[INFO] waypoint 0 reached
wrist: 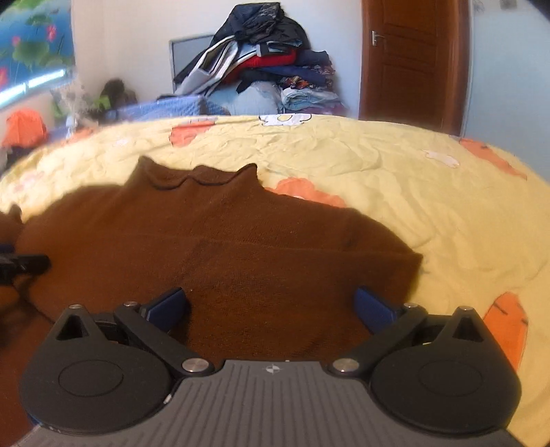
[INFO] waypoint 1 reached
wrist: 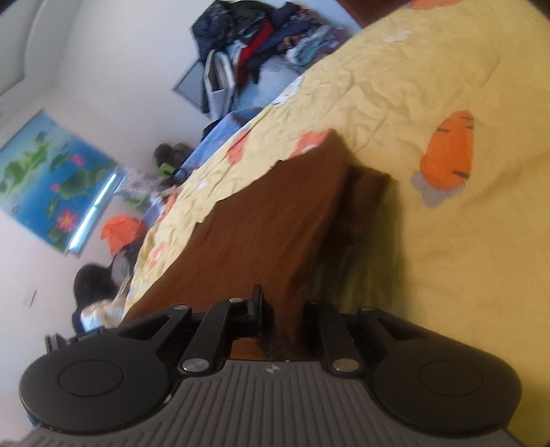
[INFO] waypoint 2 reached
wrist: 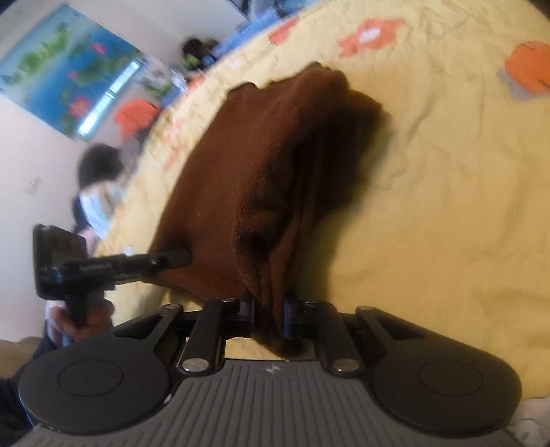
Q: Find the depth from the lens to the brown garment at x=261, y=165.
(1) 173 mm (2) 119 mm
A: (2)
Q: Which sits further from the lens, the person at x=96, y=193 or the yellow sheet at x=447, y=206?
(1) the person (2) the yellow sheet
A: (1)
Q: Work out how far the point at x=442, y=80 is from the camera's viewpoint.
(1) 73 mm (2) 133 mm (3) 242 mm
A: (2)
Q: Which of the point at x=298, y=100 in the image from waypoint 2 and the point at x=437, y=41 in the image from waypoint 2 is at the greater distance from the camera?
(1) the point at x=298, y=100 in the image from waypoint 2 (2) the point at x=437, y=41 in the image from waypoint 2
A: (2)
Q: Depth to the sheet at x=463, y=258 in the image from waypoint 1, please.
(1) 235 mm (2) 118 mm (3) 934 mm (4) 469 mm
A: (2)
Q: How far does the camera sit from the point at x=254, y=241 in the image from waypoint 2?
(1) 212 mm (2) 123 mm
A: (2)
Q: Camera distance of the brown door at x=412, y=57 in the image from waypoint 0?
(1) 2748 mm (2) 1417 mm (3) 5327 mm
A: (2)
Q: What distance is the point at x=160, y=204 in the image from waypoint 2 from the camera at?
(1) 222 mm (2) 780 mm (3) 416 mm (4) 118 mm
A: (3)
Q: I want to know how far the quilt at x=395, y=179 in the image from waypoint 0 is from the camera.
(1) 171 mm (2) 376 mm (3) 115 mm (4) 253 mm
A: (4)
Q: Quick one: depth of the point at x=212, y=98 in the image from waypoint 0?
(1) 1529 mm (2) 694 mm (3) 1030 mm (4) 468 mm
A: (1)
